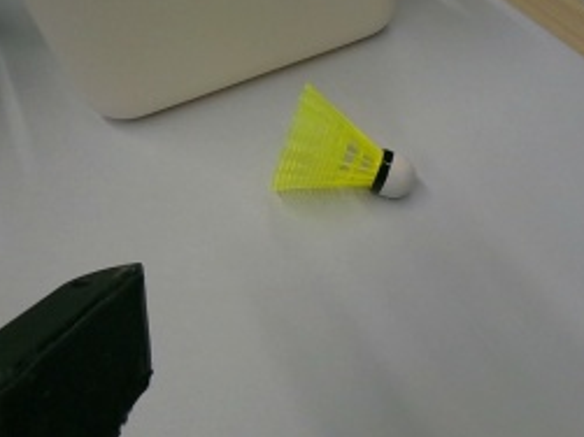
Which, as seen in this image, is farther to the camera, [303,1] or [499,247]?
[303,1]

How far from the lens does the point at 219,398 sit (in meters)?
0.242

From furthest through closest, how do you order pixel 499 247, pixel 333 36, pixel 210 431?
pixel 333 36 → pixel 499 247 → pixel 210 431

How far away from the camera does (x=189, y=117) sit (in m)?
0.364

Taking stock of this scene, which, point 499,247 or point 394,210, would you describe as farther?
point 394,210

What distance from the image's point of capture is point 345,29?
37.8cm

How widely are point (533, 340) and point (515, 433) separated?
0.050 metres

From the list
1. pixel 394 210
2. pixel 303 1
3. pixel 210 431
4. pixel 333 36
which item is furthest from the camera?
pixel 333 36

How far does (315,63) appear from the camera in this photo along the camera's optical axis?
39.0cm

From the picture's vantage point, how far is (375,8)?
14.83 inches

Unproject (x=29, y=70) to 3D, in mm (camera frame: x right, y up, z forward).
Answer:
(-197, 111, 408)

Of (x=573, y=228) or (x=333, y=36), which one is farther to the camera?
(x=333, y=36)

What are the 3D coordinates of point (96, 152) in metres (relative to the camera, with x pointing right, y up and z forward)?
(-0.127, 0.043, 0.349)

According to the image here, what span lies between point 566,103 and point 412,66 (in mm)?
115

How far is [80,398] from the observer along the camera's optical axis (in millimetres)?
72

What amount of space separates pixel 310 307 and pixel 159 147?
0.519ft

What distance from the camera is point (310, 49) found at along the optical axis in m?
0.377

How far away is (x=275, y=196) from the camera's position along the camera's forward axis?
315mm

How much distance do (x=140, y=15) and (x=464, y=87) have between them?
0.221 metres

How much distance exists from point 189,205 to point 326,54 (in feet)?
0.553

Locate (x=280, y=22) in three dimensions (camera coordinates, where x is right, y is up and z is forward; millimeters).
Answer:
(-7, 131, 347)

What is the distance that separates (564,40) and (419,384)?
35.0 centimetres

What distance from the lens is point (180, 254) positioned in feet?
0.966
